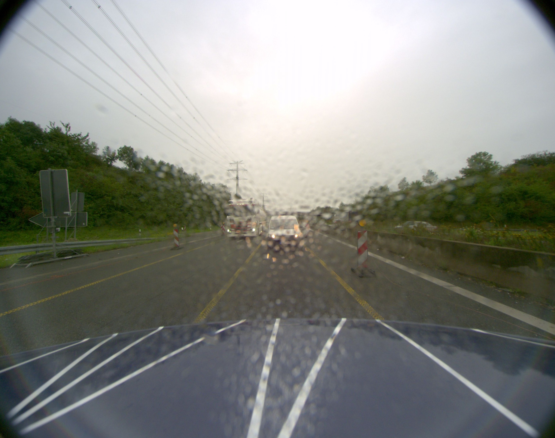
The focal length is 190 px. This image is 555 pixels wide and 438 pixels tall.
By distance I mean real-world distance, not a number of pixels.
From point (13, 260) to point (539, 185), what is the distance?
70.4m

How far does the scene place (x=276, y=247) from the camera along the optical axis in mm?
9080

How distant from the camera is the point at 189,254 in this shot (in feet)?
33.1

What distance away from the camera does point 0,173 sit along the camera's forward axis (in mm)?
18634

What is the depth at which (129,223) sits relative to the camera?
86.3 feet

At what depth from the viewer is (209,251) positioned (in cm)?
1110

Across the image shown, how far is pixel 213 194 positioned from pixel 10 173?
123 ft

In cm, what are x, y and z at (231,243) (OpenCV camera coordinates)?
(-344, 165, 1438)

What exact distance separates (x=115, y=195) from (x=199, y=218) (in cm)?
1540

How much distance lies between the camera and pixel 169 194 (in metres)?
38.0

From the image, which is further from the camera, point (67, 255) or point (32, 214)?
point (32, 214)

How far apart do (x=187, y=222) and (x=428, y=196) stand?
58.2m

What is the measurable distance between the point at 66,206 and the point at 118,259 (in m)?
2.93

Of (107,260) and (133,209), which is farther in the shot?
(133,209)

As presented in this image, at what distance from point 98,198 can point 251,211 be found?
22354 mm

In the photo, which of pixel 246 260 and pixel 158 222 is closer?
pixel 246 260

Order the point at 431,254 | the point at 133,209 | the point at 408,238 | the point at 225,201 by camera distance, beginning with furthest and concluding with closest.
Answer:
the point at 225,201
the point at 133,209
the point at 408,238
the point at 431,254

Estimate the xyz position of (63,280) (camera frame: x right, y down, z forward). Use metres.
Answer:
(-6.60, 1.82, 5.97)

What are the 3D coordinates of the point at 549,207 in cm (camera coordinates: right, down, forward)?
(4773, -248, 3433)

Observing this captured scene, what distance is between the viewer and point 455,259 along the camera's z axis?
5.28m

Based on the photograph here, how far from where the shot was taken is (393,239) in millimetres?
8447

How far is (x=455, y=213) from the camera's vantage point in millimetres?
42224

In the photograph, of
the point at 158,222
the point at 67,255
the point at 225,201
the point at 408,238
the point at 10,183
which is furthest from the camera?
the point at 225,201
